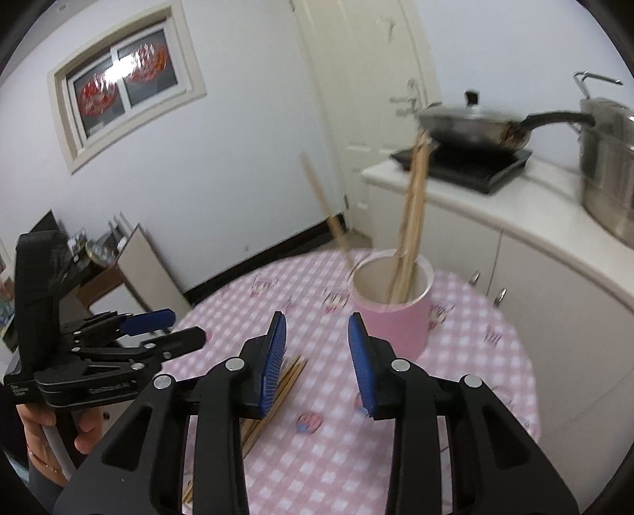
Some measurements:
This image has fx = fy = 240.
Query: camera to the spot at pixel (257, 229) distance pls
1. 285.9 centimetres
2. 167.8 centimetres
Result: 2.
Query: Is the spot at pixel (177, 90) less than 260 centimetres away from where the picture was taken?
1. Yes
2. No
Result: 1.
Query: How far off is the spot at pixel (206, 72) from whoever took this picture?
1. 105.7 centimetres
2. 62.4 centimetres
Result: 1.
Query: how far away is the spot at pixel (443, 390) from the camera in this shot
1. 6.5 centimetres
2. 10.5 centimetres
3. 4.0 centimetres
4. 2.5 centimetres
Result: 1.
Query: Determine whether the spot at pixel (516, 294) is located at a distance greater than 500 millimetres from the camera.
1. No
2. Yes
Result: 1.
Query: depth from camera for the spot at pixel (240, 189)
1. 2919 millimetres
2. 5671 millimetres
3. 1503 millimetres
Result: 3.
